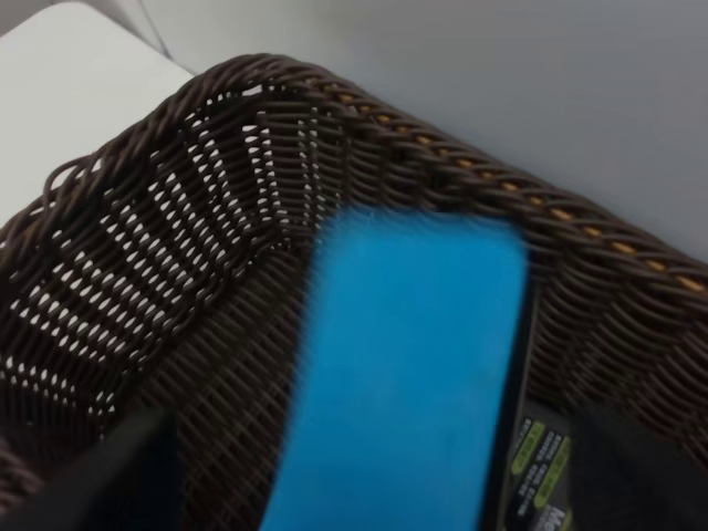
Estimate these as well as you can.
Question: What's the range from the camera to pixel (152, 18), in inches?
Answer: About 20.5 in from the camera.

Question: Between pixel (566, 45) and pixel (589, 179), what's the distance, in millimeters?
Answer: My estimate is 74 mm.

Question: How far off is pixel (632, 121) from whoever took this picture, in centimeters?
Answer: I'd say 28.3 cm.

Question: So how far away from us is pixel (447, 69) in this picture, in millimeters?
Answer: Roughly 336 mm.

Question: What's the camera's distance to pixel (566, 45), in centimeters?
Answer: Around 27.8 cm.

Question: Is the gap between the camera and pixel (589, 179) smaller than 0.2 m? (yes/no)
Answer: no

